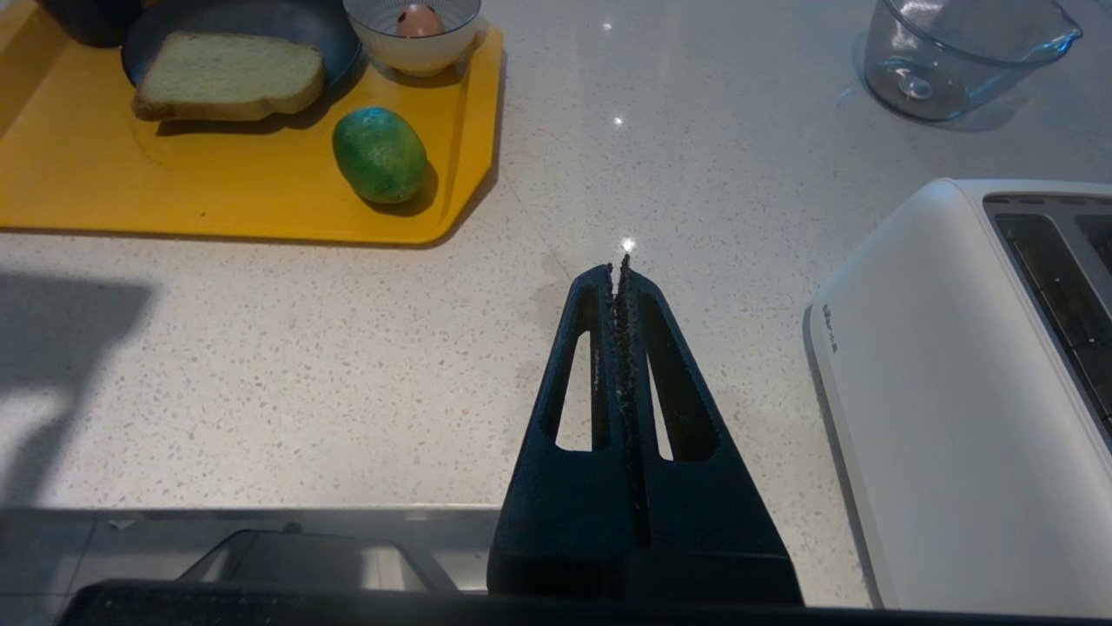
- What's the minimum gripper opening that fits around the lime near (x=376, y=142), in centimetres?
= 5.8
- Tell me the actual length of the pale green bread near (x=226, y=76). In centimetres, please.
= 13.7
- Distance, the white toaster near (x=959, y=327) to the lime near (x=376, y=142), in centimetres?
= 35.9
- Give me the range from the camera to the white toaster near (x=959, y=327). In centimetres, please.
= 25.3
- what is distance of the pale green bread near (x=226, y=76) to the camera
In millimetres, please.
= 449
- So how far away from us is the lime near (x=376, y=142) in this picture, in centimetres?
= 38.9
